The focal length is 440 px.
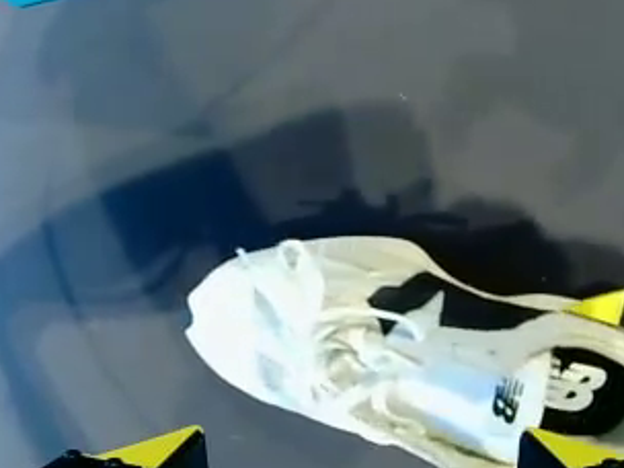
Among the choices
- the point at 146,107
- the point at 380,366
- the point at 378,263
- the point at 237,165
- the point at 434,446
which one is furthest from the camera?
the point at 146,107

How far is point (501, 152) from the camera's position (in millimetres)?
254

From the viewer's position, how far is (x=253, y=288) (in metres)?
0.230

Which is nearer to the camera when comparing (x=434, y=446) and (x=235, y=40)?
(x=434, y=446)

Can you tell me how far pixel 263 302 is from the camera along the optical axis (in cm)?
22.6

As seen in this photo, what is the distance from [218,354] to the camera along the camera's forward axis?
24.0 cm

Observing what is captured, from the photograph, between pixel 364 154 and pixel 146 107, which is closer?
pixel 364 154

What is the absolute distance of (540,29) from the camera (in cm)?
24.5

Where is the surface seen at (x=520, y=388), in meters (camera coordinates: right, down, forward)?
(0.087, 0.065, 0.159)

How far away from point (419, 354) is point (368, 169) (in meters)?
0.135

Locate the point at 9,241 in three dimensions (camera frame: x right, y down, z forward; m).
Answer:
(-0.324, 0.000, 0.381)

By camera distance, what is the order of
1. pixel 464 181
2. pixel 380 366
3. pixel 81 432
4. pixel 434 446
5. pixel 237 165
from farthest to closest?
pixel 81 432
pixel 237 165
pixel 464 181
pixel 380 366
pixel 434 446

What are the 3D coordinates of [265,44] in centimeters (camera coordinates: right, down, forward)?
(-3.7, -14.0, 29.9)

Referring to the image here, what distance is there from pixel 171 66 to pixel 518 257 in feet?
0.970

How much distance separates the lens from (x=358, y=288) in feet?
0.721

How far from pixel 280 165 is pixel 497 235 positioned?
0.151 metres

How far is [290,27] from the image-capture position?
295mm

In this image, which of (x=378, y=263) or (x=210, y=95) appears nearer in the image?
(x=378, y=263)

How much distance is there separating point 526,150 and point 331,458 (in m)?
0.251

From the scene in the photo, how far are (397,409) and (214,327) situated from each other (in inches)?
4.48

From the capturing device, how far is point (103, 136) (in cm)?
34.1

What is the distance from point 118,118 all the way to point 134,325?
173mm

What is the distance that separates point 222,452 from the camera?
0.307m
